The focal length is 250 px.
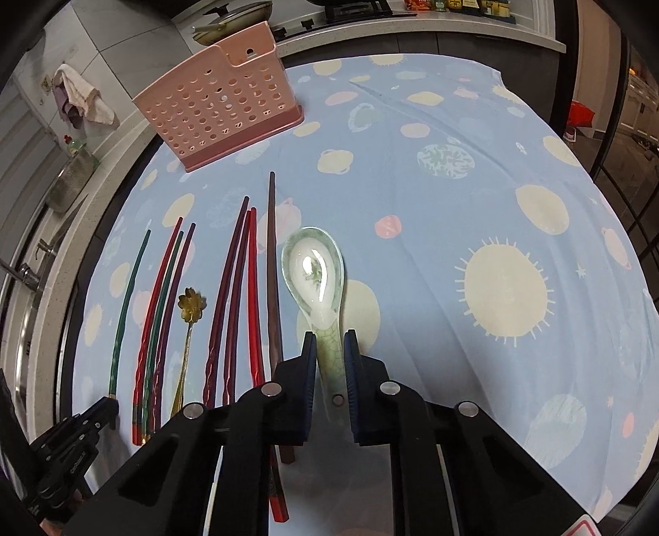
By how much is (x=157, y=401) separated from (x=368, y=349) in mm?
173

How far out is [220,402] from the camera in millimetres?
142

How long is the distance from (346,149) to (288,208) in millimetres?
83

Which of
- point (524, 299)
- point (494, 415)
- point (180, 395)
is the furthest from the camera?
point (180, 395)

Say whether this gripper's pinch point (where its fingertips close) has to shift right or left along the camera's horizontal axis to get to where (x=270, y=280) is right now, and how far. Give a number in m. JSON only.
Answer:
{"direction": "left", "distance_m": 0.043}

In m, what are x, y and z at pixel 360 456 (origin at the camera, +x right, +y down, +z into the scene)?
(0.015, 0.094, 0.110)

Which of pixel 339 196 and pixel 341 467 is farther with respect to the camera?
pixel 339 196

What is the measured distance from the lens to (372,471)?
104 mm

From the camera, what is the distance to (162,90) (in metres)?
0.186

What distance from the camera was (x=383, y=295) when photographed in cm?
14.9

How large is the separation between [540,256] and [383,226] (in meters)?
0.114

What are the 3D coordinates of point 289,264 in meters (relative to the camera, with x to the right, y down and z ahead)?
(-0.026, -0.008, 0.162)

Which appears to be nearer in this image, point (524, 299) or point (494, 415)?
point (494, 415)

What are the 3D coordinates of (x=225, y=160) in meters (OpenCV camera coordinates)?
(-0.134, -0.149, 0.281)

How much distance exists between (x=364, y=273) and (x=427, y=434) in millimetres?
111

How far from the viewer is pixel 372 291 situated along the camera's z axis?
15.2 cm

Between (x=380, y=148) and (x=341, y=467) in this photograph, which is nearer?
(x=341, y=467)

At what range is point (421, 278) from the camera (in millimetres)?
146

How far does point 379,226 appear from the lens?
6.74 inches

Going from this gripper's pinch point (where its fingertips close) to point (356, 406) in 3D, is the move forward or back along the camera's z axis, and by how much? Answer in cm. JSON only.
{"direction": "back", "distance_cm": 5.5}

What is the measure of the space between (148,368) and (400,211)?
0.242 m

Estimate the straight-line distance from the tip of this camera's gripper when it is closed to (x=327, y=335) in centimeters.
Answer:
1.3

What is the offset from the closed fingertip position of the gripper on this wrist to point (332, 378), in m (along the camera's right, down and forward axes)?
(-0.001, 0.018, 0.003)

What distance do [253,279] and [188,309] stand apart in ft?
0.194

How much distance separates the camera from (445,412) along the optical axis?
0.228ft

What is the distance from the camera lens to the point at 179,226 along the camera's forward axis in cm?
24.1

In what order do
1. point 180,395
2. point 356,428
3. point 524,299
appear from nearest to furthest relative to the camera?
point 356,428
point 524,299
point 180,395
